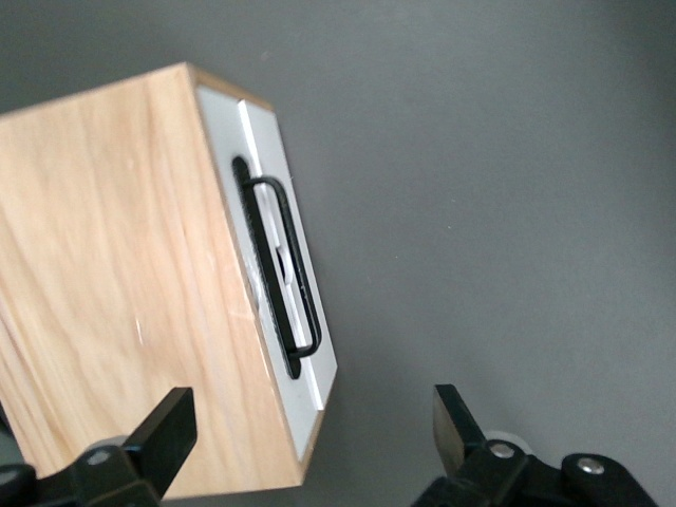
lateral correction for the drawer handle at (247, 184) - Left: 7 centimeters
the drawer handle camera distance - 34 centimeters
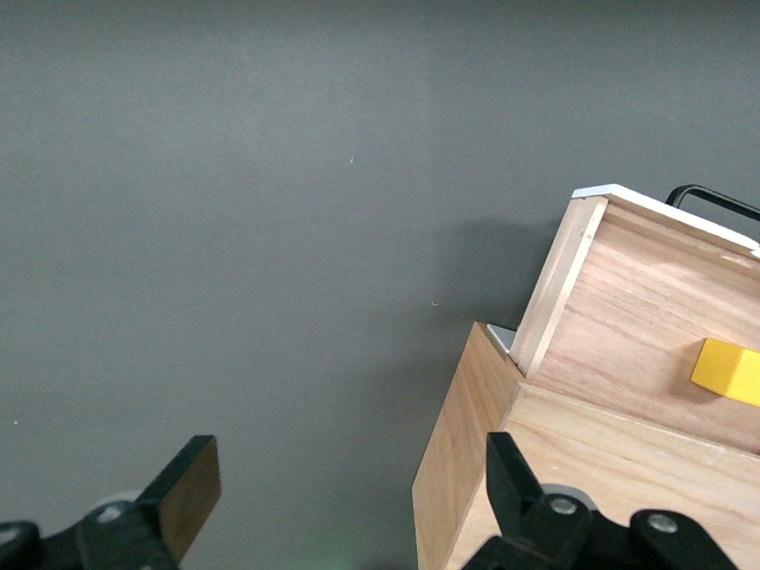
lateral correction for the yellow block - Right: 34 centimeters
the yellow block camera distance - 44 centimeters
